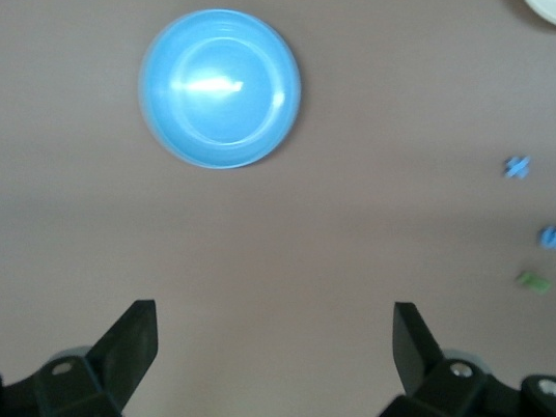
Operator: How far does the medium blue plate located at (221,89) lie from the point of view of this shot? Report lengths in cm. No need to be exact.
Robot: 53 cm
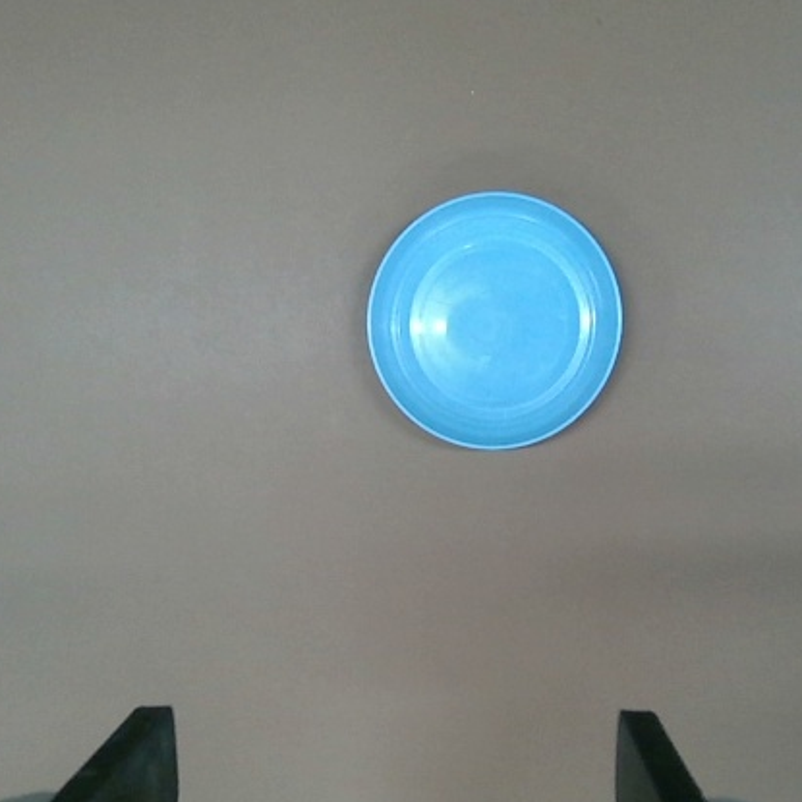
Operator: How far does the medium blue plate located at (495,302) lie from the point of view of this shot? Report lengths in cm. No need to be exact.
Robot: 60 cm
